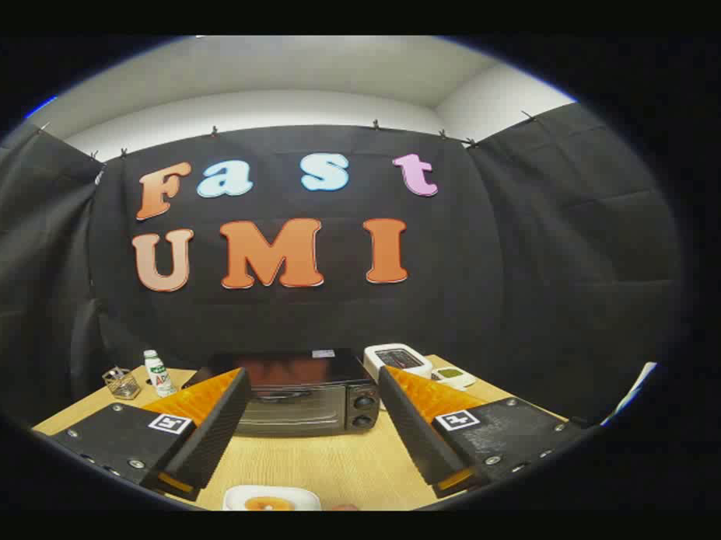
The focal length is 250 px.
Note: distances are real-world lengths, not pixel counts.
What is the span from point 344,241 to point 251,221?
352 millimetres

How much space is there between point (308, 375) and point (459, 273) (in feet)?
2.593

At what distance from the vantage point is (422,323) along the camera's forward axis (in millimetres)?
960

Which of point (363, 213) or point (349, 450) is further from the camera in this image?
point (363, 213)

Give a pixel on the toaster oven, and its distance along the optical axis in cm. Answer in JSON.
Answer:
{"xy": [298, 391], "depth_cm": 37.6}

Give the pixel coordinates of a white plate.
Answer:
(236, 499)

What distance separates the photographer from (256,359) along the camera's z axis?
1.695 ft

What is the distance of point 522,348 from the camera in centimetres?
93.5

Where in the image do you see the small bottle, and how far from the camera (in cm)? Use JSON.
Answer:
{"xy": [159, 373], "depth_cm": 45.5}

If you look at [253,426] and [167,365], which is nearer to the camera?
[253,426]

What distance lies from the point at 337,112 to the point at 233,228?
0.970 meters

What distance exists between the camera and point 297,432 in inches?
15.67

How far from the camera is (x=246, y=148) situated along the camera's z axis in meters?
0.866

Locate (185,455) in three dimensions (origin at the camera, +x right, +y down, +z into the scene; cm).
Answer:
(-5.2, 6.9, 4.3)

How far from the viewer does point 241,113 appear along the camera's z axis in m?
1.041

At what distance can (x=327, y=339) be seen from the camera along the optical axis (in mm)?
891

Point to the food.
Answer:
(268,503)

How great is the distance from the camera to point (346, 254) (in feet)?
3.009

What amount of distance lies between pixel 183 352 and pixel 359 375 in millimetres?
793

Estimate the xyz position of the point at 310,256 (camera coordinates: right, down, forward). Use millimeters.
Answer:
(-176, -55, 893)

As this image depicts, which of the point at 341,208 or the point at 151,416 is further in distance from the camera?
the point at 341,208
